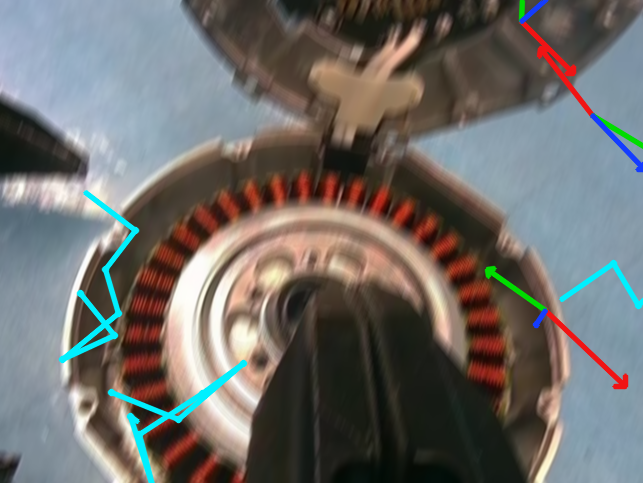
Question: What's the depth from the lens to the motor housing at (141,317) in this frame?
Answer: About 4.4 in from the camera.

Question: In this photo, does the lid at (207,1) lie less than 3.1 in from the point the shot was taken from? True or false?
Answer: false

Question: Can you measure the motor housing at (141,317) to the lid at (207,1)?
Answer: It comes to 2.7 in.

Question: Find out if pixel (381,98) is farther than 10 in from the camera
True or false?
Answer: false

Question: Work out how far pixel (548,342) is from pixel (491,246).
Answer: Approximately 1.0 in.

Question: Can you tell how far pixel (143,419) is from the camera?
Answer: Estimated at 4.0 in.

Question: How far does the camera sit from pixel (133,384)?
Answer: About 4.2 in.

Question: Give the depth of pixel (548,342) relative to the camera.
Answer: Roughly 4.2 in.

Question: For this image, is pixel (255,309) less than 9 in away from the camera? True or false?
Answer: true

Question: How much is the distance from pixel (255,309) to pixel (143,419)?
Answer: Roughly 1.3 in.

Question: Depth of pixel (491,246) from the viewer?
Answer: Depth: 4.8 in.

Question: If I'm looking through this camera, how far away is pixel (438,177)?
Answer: Its depth is about 4.9 in.

